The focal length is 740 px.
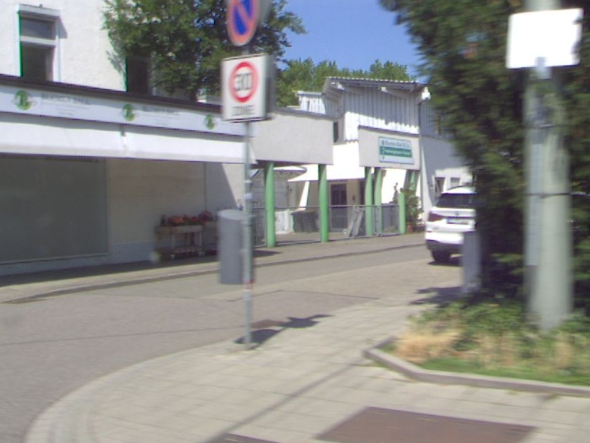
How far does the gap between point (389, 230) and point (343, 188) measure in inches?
377

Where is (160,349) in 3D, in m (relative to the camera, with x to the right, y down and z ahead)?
(-1.37, 1.28, 7.99)

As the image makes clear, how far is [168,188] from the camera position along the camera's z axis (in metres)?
19.5

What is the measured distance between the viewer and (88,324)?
959cm

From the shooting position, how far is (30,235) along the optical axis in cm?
1645

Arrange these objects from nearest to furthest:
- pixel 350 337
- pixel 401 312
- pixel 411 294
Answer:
1. pixel 350 337
2. pixel 401 312
3. pixel 411 294

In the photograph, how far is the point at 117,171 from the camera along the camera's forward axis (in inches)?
718

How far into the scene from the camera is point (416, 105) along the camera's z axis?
3341 centimetres

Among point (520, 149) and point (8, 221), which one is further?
point (8, 221)

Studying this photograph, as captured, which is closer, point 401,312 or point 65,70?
point 401,312

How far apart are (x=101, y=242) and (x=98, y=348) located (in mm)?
10120

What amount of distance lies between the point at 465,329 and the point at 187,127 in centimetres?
1137

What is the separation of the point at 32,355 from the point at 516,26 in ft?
18.3

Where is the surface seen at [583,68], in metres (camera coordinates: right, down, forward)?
(2.36, -1.20, 5.83)

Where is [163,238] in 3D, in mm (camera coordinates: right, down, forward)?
(-3276, 392, 19346)

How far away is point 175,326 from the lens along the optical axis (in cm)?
930

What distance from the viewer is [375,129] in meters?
34.8

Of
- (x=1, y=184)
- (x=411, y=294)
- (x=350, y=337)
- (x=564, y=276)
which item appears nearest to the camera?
(x=564, y=276)

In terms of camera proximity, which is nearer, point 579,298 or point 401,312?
point 579,298

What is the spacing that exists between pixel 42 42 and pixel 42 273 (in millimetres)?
9083

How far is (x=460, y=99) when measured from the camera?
6666mm

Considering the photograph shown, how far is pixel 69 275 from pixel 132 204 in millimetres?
3263

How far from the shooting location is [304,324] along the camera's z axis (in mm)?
8729
